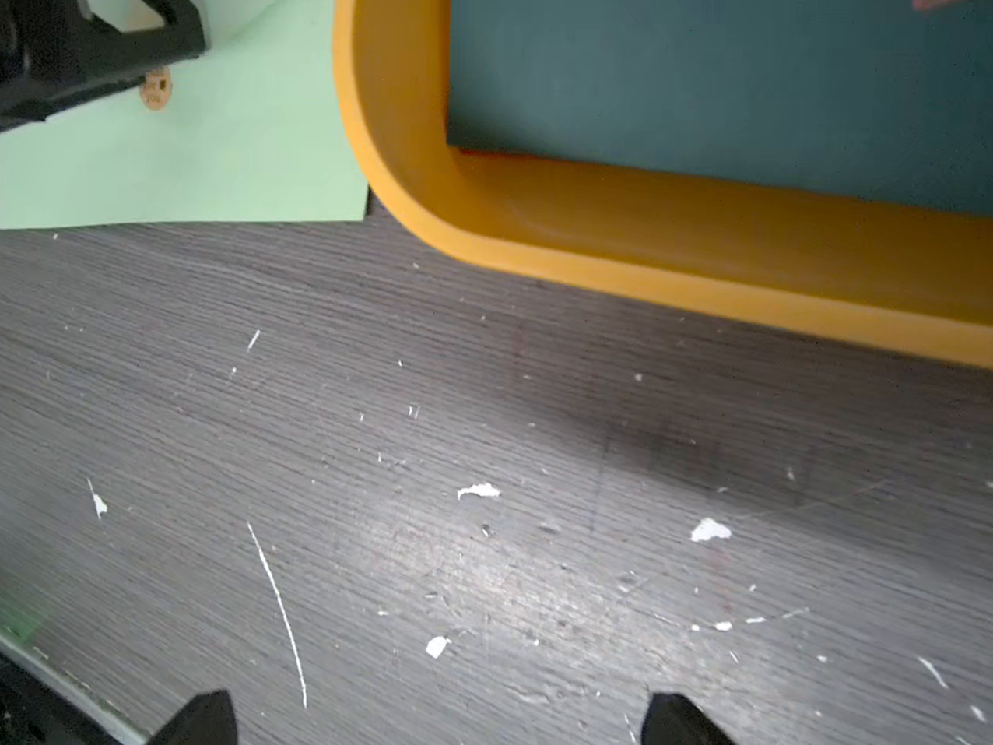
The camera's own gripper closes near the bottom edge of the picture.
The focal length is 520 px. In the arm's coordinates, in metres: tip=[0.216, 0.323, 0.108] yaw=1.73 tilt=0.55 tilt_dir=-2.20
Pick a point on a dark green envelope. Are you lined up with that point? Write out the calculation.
Dark green envelope: pixel (780, 71)
Going straight down, the gripper lands at: (567, 555)
Gap right in the image ≈ 0.053 m
Gap up in the image ≈ 0.120 m
Image right, in the arm's axes = (cos(yaw), sin(yaw)) = (cos(1.73), sin(1.73)) = (-0.159, 0.987)
Image up, in the arm's axes = (-sin(yaw), cos(yaw)) = (-0.987, -0.159)
Move = gap right × image right + gap up × image up = 0.053 × (-0.159, 0.987) + 0.120 × (-0.987, -0.159) = (-0.127, 0.033) m
Target = tip + move = (0.216, 0.323) + (-0.127, 0.033) = (0.089, 0.356) m
Distance to move = √((-0.127)² + 0.033²) = 0.131 m
Lined up (within 0.02 m)? 0.131 ≥ 0.02, so no
